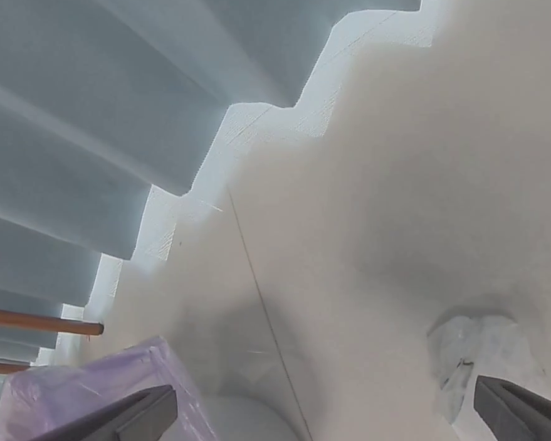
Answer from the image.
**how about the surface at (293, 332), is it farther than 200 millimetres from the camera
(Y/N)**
Y

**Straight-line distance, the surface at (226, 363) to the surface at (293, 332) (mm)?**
~111 millimetres

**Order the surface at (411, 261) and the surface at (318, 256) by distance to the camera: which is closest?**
the surface at (411, 261)

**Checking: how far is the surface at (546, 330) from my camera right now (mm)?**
~194 millimetres

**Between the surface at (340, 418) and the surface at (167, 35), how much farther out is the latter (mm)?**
~83 millimetres

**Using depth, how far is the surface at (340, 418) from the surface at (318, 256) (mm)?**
~174 millimetres

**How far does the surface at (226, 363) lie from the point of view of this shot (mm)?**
~397 millimetres

